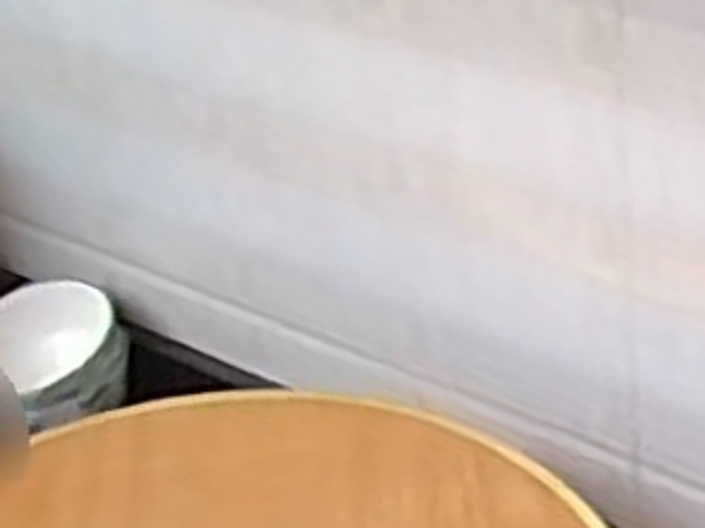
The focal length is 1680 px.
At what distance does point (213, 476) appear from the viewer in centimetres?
89.4

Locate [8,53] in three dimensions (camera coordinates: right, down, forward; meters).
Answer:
(-0.228, -0.139, 1.121)

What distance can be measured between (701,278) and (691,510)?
15.5cm

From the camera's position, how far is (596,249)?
96.2cm

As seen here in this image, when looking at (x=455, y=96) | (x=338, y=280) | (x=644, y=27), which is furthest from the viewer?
(x=338, y=280)

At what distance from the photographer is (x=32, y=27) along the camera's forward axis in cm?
112.2

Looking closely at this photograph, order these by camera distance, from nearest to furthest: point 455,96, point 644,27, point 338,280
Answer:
1. point 644,27
2. point 455,96
3. point 338,280

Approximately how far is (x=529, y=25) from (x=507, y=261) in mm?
168

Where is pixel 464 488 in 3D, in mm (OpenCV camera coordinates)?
(60, 120, 892)

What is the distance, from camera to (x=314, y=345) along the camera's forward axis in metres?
1.122

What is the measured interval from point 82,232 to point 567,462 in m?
0.391

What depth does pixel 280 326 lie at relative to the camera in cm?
114.9

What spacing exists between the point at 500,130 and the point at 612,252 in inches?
3.76

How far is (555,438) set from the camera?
103.3cm

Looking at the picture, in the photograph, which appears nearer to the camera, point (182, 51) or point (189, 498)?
point (189, 498)

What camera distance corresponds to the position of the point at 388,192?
102.0 cm

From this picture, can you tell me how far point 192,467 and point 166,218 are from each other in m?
0.307

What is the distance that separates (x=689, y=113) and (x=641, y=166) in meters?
0.053

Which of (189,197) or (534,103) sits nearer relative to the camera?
(534,103)

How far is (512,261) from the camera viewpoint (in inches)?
39.47

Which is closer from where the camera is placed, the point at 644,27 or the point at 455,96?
the point at 644,27

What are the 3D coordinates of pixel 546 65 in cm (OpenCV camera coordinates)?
(10.4, -10.7, 89.7)

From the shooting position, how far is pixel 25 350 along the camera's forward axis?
3.870 feet
